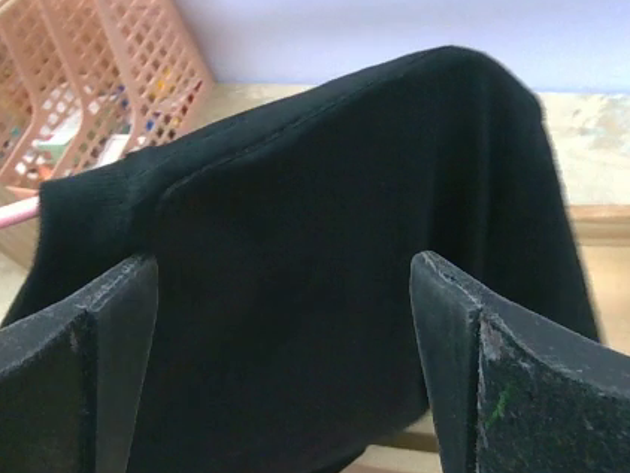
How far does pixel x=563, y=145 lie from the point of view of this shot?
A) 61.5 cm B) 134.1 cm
A
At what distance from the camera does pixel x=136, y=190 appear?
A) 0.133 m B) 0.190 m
A
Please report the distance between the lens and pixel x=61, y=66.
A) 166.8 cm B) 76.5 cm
B
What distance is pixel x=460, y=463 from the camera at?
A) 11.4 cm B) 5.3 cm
A
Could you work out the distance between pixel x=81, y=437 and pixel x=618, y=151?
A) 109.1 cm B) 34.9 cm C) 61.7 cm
C
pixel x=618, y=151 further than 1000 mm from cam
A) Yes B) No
B
